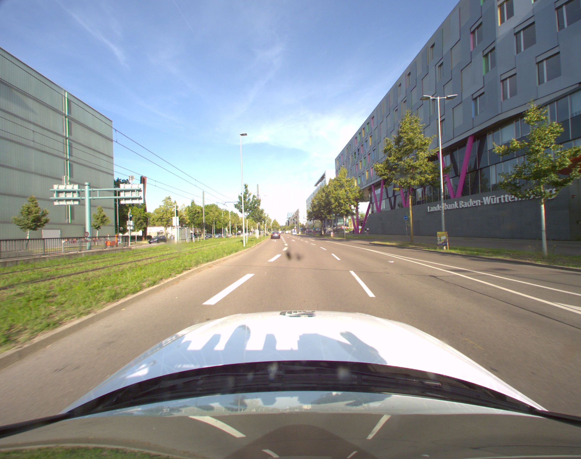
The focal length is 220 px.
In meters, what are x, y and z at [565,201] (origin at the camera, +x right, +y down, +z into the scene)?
(21.13, -2.07, 16.93)

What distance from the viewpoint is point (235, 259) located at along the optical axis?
439 inches

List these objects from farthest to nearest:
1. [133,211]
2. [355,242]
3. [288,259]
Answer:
[133,211]
[355,242]
[288,259]

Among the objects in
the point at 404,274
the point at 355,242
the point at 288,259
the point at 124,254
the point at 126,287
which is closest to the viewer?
the point at 126,287

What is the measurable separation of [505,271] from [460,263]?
1.77 m

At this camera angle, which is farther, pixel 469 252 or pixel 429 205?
pixel 429 205

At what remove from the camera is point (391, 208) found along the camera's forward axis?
154 feet

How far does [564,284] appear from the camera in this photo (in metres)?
5.48

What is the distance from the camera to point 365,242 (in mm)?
24464

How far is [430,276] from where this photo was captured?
6.51 metres

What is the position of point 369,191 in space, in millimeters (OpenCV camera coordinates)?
(20223, -9653, 58606)

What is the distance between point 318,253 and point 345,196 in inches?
1043

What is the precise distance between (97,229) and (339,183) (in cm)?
4153

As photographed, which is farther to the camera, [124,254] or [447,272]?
[124,254]

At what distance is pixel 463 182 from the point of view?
26.6 metres

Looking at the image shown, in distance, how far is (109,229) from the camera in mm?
45362

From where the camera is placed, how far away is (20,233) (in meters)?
29.9

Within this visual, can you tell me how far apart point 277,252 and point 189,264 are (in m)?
6.63

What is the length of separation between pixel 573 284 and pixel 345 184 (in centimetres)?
3331

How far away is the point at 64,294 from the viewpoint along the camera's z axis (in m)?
5.07

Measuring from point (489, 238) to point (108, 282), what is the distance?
28637 mm

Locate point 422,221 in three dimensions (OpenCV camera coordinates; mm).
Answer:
(19945, -1088, 33919)

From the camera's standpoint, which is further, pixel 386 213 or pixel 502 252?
pixel 386 213
